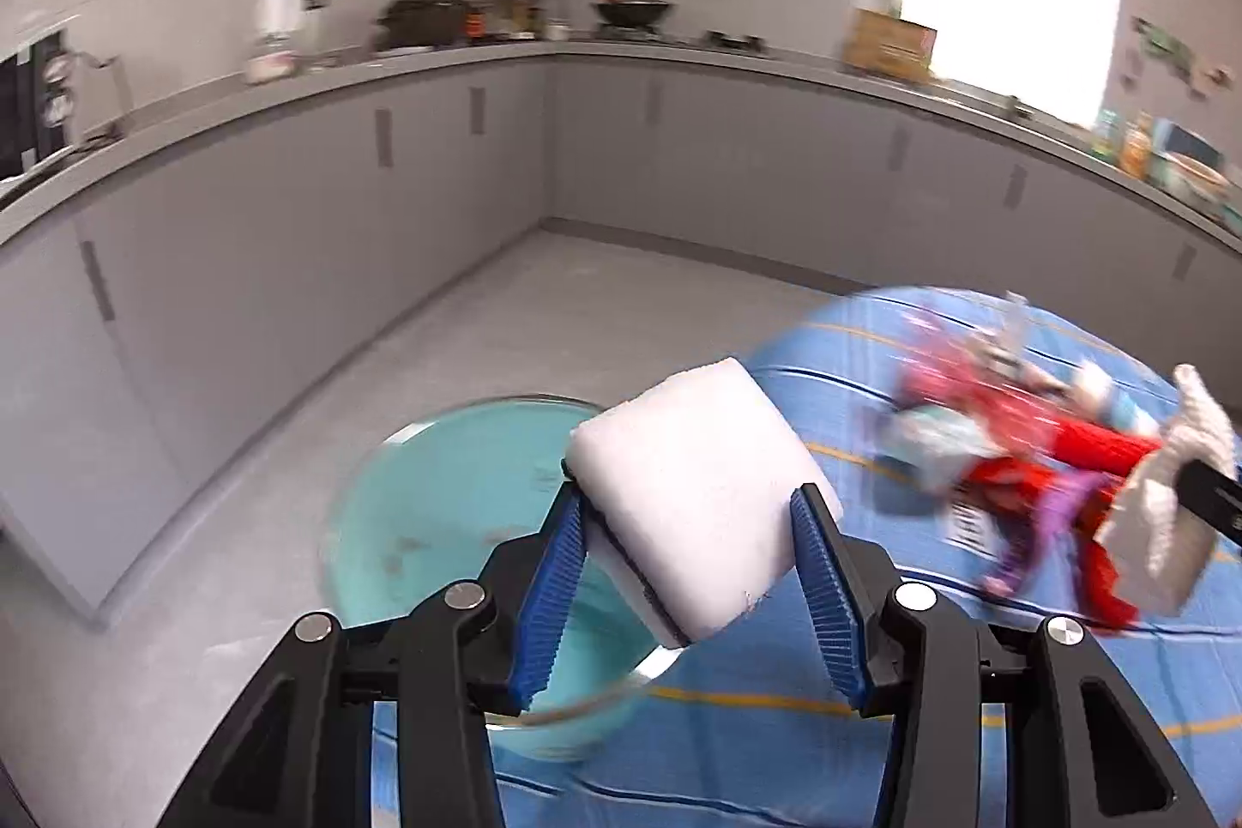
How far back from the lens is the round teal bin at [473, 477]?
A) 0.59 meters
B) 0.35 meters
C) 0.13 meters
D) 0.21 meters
B)

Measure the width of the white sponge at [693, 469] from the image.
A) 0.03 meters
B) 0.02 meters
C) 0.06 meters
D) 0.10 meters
C)

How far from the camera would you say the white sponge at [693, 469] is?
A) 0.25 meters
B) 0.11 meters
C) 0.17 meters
B)

